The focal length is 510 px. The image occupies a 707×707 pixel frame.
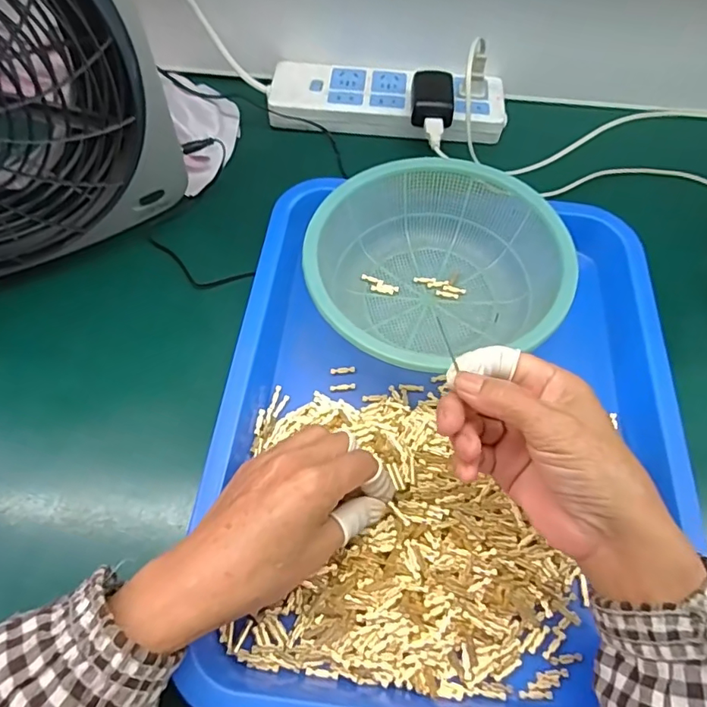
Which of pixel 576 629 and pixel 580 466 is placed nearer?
pixel 580 466

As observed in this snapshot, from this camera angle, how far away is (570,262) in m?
0.353

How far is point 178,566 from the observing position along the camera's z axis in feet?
0.812

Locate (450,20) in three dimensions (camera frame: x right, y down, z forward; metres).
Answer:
(0.152, -0.525, 0.801)

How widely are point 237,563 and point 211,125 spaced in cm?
42.4

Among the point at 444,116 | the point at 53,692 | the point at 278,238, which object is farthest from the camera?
the point at 444,116

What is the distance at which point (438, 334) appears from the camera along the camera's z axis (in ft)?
1.306

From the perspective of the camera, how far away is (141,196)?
1.410 ft

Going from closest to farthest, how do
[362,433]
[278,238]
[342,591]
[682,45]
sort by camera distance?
[342,591] < [362,433] < [278,238] < [682,45]

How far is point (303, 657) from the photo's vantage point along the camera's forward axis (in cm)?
29.0

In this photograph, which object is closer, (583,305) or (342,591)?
(342,591)

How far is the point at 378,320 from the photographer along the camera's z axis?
40.3 centimetres

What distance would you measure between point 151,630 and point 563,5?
36.43 inches

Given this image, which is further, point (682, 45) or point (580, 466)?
point (682, 45)

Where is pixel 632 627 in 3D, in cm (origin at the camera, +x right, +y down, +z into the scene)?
(12.6, 12.4, 23.0)

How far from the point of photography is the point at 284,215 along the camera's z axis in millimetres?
417

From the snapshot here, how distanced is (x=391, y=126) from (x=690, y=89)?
496 millimetres

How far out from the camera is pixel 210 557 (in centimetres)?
24.6

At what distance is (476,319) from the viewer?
0.404 metres

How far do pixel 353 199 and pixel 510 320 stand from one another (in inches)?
6.11

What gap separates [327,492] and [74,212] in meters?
0.325

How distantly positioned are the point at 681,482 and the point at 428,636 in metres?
0.183

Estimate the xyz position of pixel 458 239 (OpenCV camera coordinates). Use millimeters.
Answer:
(91, -99, 441)
